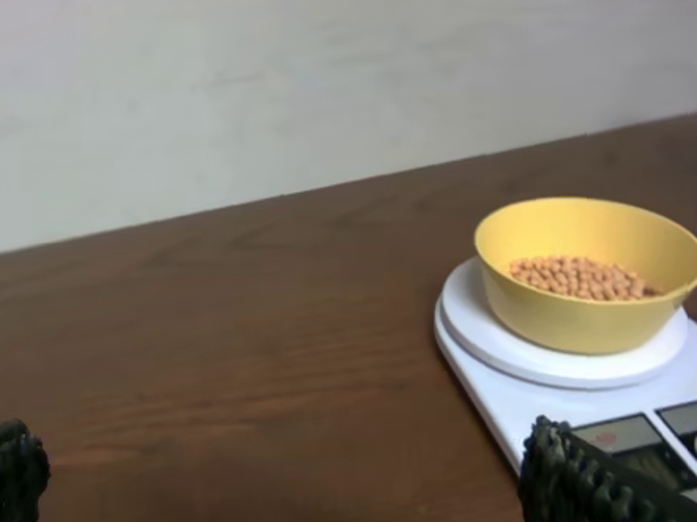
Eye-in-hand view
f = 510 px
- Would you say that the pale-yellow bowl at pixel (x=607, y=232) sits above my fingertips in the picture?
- Yes
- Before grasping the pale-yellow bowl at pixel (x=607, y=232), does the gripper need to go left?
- No
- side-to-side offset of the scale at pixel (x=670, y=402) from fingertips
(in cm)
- 20.3 cm to the right
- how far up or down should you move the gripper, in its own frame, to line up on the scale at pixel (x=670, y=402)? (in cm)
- 10.5 cm down
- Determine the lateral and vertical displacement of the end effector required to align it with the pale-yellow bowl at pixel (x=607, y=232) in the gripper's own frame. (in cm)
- 20.3 cm to the right / 4.4 cm down
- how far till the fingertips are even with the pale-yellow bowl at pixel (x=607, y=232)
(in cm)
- 23.0 cm
